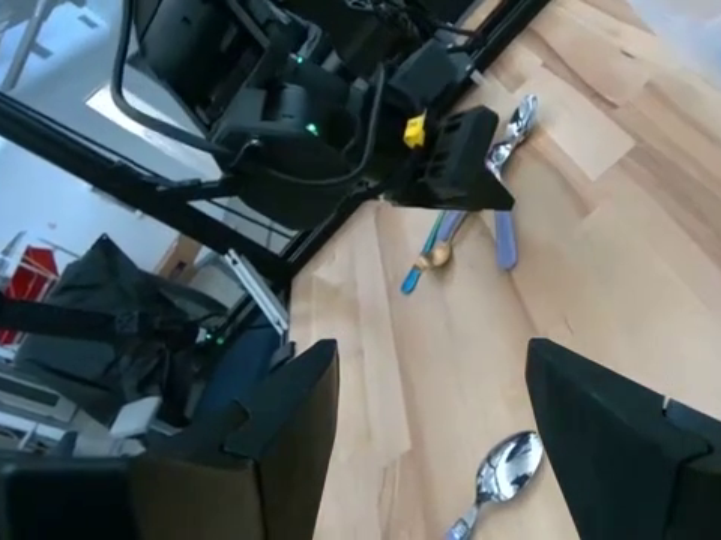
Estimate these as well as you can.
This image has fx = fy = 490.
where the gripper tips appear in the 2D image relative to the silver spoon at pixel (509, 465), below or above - above
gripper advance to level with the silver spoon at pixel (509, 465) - 15.0 centimetres
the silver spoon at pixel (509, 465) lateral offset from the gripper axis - right 6.3 centimetres
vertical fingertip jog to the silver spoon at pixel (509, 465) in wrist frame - down 16.7 centimetres
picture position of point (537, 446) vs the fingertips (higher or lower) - lower
